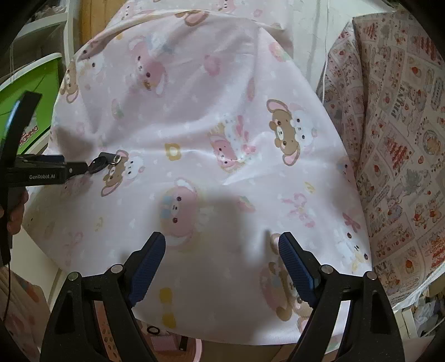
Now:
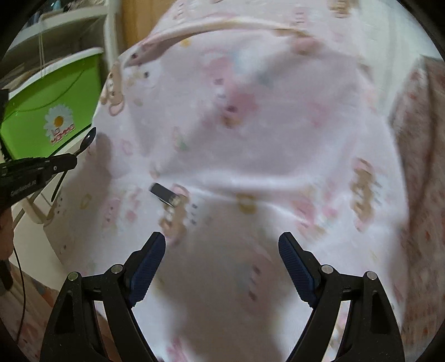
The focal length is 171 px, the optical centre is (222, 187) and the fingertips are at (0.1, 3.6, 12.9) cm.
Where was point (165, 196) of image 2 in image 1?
[109, 159]
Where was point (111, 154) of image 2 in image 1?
[68, 137]
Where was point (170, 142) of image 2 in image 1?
[111, 113]
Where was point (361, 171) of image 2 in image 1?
[278, 111]
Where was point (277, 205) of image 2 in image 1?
[198, 149]
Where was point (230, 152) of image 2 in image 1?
[152, 109]
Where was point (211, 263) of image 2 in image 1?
[141, 199]
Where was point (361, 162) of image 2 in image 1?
[275, 103]
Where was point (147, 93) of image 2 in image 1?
[94, 78]
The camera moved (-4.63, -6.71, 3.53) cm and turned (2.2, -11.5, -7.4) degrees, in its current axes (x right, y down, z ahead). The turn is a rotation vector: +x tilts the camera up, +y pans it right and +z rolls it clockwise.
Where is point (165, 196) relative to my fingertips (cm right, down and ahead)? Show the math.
In image 1: (109, 159)
Lens distortion: too large to triangulate
Estimated depth ≈ 22.0 cm
Right of the camera ≈ -7.7 cm
Down from the camera ≈ 1.1 cm
Offset = (right, down, depth) − fingertips = (-7.7, 1.1, 22.0) − (0.1, 3.6, 12.9) = (-7.8, -2.5, 9.1) cm
Between the fingers? no
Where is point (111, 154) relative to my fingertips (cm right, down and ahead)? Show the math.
In image 1: (68, 137)
Lens distortion: too large to triangulate
Estimated depth ≈ 23.2 cm
Right of the camera ≈ -18.1 cm
Down from the camera ≈ -5.5 cm
Offset = (right, down, depth) − fingertips = (-18.1, -5.5, 23.2) − (0.1, 3.6, 12.9) = (-18.2, -9.1, 10.3) cm
Between the fingers? no
